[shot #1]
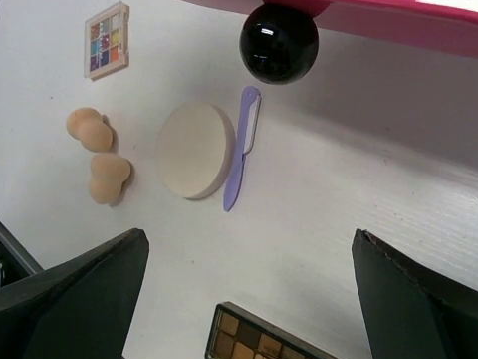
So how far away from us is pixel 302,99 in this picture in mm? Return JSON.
{"answer_mm": 300}
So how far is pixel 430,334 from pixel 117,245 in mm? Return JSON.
{"answer_mm": 94}
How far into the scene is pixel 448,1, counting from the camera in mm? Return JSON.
{"answer_mm": 127}
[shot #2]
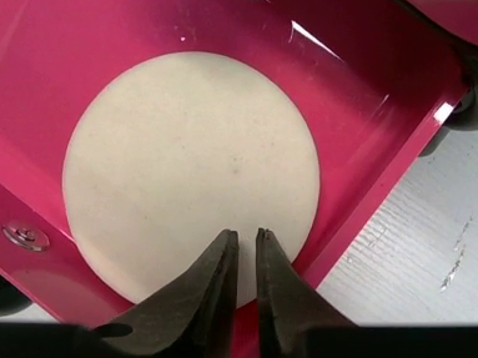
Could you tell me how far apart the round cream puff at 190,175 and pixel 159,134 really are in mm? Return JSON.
{"answer_mm": 17}
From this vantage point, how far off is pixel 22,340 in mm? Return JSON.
{"answer_mm": 34}
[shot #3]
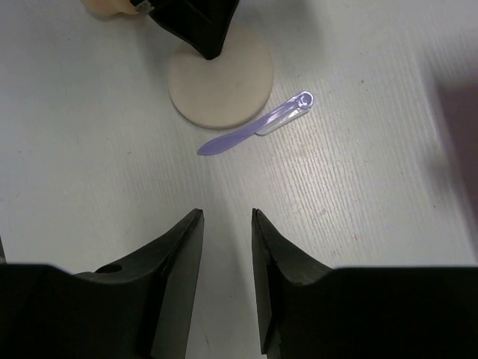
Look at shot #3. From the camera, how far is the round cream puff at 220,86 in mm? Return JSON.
{"answer_mm": 248}
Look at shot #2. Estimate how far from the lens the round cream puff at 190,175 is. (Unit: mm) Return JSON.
{"answer_mm": 160}
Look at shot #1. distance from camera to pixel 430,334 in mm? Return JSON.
{"answer_mm": 80}
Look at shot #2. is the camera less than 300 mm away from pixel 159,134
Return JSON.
{"answer": true}
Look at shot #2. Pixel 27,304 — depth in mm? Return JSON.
{"answer_mm": 165}
